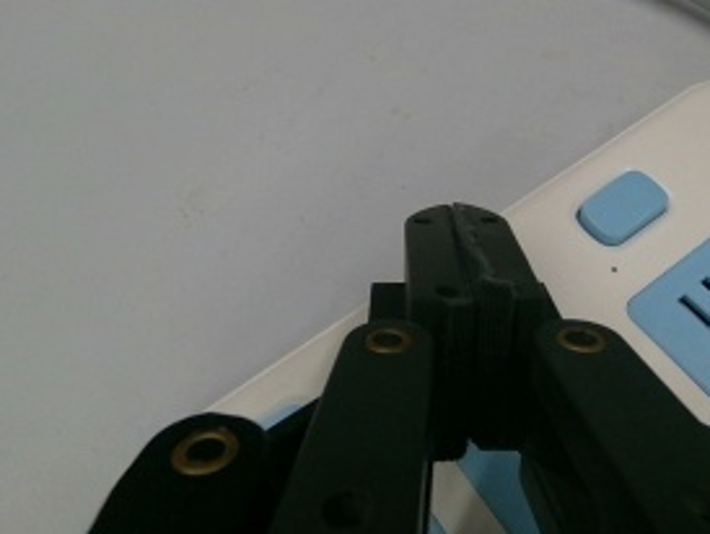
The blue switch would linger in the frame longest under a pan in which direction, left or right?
Right.
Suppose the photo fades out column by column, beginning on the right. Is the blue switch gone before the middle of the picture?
Yes.
